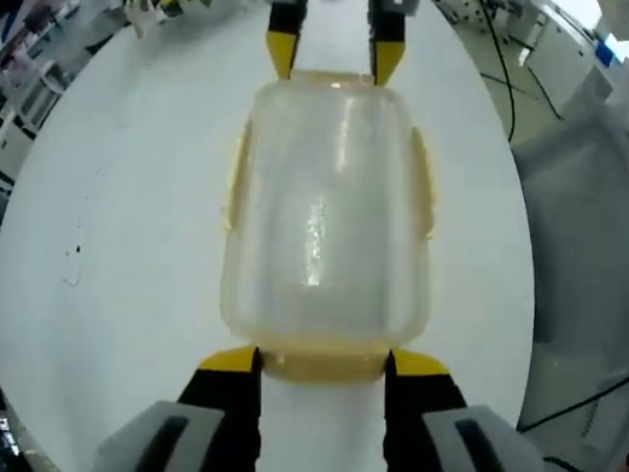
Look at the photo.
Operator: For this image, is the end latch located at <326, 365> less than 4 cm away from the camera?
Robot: No.
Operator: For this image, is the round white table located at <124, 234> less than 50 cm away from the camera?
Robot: Yes.
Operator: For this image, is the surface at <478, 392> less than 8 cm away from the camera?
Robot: No.
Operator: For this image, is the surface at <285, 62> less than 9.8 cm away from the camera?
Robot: No.
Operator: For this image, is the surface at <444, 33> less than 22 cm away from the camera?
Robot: No.
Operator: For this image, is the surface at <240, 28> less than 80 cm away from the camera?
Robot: Yes.
